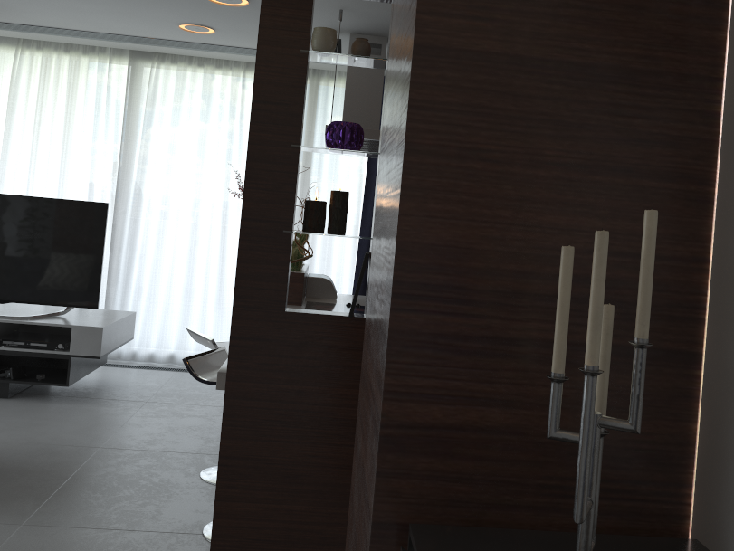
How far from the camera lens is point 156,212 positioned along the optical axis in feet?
22.0

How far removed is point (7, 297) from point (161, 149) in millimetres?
1873

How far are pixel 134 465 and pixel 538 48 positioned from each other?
361cm

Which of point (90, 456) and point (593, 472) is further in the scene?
point (90, 456)

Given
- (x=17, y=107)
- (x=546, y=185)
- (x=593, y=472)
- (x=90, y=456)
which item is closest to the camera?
(x=593, y=472)

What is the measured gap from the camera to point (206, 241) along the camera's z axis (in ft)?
22.0

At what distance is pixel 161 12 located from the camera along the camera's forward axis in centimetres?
511

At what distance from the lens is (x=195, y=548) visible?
3206mm

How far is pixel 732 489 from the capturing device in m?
1.00

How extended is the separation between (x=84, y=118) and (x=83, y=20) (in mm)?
1194

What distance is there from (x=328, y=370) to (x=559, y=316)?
196cm

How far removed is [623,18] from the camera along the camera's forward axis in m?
1.05

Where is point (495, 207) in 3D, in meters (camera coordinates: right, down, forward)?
(0.17, -0.09, 1.06)

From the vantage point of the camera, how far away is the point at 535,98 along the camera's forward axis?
1054 mm

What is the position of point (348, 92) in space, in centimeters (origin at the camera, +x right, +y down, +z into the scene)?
(-12, -121, 521)

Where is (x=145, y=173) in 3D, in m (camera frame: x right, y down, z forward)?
(-1.83, -0.85, 6.63)

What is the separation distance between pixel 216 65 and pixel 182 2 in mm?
1834

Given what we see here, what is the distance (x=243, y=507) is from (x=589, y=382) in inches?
86.2

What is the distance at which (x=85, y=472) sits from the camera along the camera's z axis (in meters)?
3.97

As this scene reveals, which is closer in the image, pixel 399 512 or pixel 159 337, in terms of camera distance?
pixel 399 512

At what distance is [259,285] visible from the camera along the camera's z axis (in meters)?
2.74

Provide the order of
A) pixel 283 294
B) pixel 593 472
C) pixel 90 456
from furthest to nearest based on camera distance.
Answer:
1. pixel 90 456
2. pixel 283 294
3. pixel 593 472

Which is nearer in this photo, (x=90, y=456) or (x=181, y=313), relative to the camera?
(x=90, y=456)
